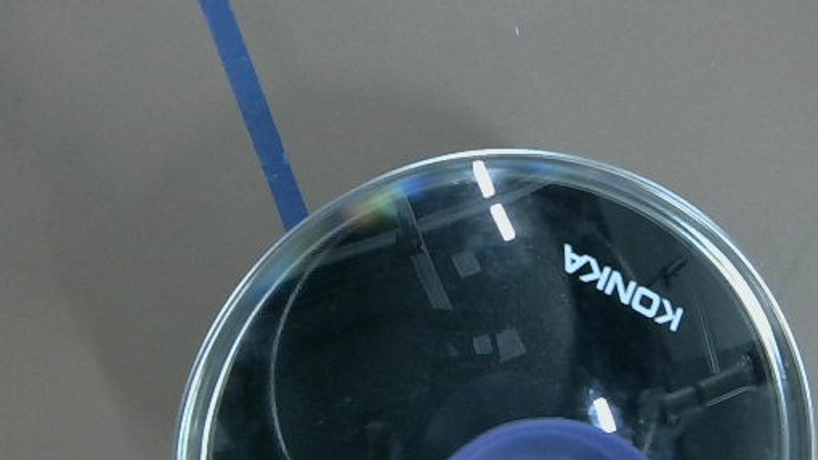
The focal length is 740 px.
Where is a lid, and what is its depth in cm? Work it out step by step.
Pixel: (446, 337)
Edge pixels: (196, 363), (799, 363)
Size in pixels = 799 - 196 = 603 px
Actual size ≈ 17.1 cm
Depth = focal length * actual size / size in pixels = 740 * 17.1 / 603 = 21.0 cm
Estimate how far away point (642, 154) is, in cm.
29.2
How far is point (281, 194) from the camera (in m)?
0.276
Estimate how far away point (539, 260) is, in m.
0.228
